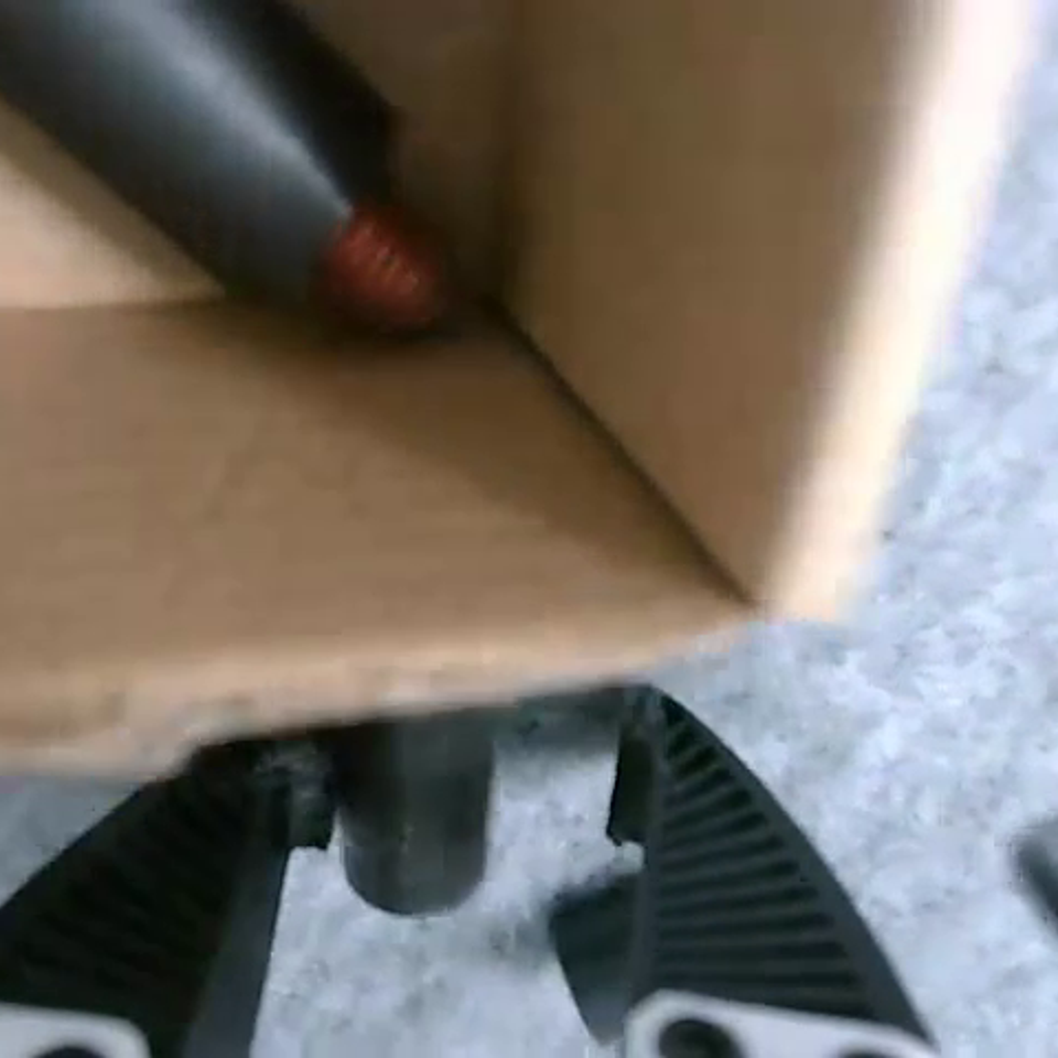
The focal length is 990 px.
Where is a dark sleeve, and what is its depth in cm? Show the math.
Location: (413, 812)
Endpoints: (340, 823), (490, 809)
Size in the image = sqrt((490 - 340)^2 + (823 - 809)^2) = 151 px
Real size: about 1.6 cm
Distance from the camera = focal length * real size / size in the image = 990 * 1.6 / 151 = 10.5 cm
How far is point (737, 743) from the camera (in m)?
0.125
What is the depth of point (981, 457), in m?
0.107
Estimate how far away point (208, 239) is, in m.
0.072
